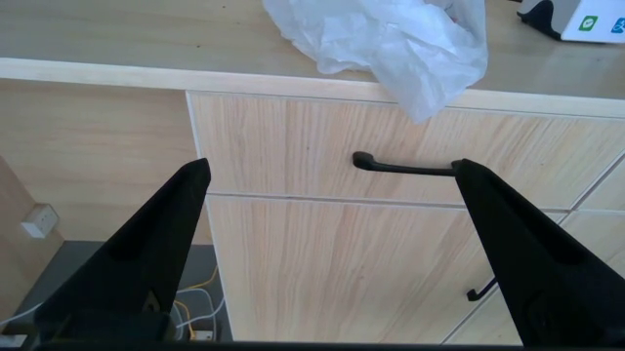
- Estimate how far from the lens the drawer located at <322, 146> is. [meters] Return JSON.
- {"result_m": 0.343}
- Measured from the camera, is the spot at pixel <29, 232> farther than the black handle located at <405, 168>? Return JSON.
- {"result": true}
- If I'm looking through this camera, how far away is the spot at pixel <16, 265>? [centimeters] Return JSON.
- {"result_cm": 99.5}
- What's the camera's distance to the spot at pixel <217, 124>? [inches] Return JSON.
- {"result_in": 12.7}
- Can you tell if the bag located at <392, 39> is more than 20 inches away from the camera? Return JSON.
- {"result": false}
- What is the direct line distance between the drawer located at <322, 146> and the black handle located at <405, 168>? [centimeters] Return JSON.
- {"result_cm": 9.3}
